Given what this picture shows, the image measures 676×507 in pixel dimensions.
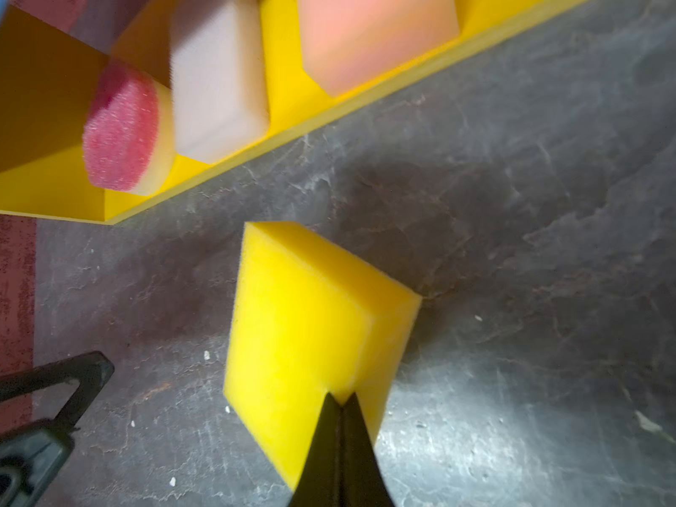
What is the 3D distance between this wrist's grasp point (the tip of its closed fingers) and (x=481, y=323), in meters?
0.08

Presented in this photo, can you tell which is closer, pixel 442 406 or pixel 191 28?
pixel 442 406

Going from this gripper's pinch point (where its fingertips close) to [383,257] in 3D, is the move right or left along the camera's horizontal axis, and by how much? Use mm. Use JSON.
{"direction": "right", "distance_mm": 27}

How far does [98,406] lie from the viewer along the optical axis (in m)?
0.34

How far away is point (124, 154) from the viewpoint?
0.22 m

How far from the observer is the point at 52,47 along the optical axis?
0.30m

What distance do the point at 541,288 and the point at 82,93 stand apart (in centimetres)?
46.6

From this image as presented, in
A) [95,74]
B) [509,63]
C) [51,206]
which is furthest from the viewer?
[95,74]

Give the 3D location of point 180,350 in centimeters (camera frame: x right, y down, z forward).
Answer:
(-14.1, 8.1, 25.7)

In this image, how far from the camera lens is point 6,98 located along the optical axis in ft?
0.88

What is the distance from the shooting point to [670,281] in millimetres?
104

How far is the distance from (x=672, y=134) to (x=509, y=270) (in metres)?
0.07

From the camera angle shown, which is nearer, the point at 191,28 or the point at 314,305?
the point at 314,305

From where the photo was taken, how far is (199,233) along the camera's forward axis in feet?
0.82

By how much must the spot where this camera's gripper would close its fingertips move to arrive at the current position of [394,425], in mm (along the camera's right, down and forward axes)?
(32, 37, 58)

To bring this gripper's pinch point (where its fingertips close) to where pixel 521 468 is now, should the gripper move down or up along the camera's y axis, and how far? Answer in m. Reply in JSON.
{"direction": "down", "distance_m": 0.038}

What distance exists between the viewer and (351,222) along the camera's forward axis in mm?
172

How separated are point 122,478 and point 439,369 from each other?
35.7 cm

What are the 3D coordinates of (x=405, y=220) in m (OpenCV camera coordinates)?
(0.036, -0.017, 0.155)

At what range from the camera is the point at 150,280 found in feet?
0.95

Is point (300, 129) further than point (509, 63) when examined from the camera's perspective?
Yes

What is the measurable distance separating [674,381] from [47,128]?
489 millimetres

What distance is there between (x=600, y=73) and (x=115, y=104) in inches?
12.44

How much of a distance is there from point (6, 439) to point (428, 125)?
0.20 m

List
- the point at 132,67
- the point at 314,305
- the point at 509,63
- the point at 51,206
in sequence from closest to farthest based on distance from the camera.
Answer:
the point at 314,305 < the point at 509,63 < the point at 132,67 < the point at 51,206

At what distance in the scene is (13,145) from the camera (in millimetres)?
268

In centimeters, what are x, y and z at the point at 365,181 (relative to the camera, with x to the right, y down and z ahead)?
(1.6, -4.0, 16.8)
